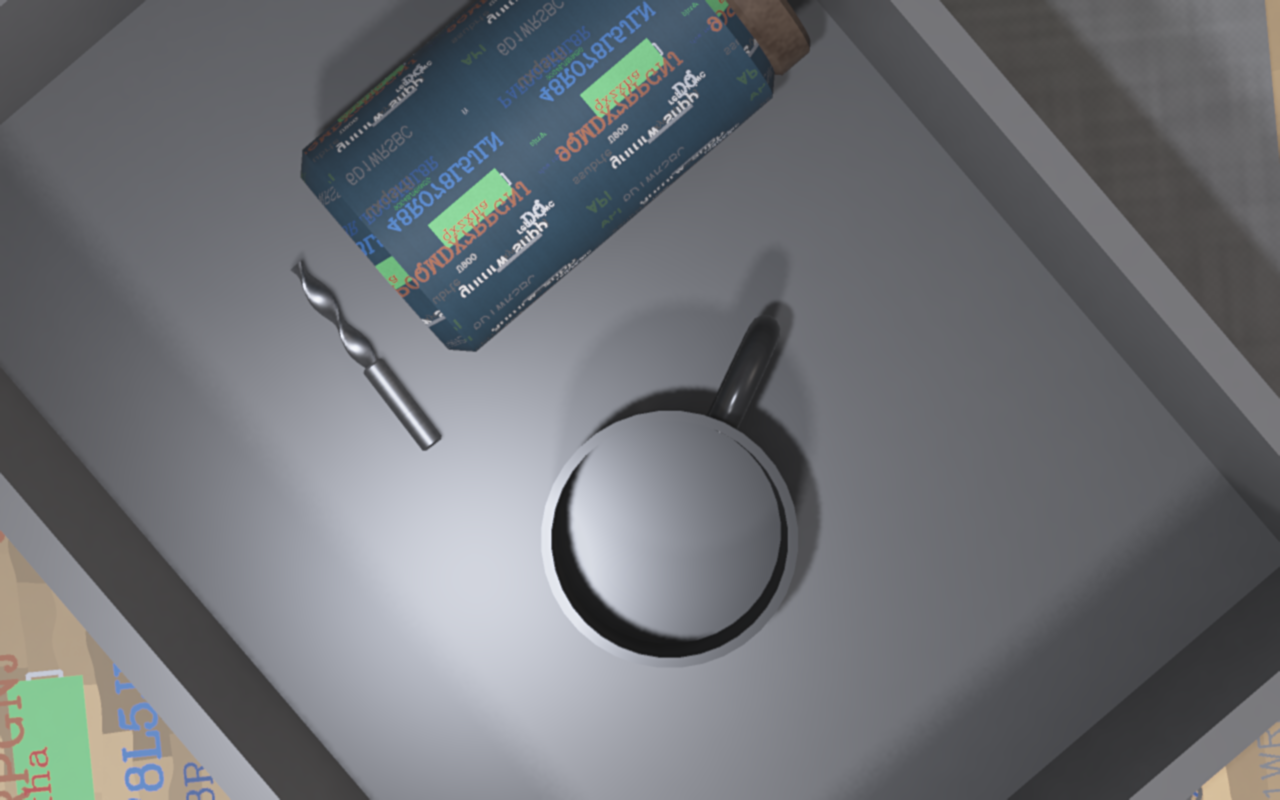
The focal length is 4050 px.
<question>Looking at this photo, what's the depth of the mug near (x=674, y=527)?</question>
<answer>4.3 ft</answer>
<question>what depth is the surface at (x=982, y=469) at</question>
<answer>4.3 ft</answer>
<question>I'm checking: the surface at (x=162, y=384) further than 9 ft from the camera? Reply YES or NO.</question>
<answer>NO</answer>
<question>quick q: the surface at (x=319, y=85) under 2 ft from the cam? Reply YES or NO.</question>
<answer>NO</answer>
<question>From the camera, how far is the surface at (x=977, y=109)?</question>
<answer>3.8 ft</answer>
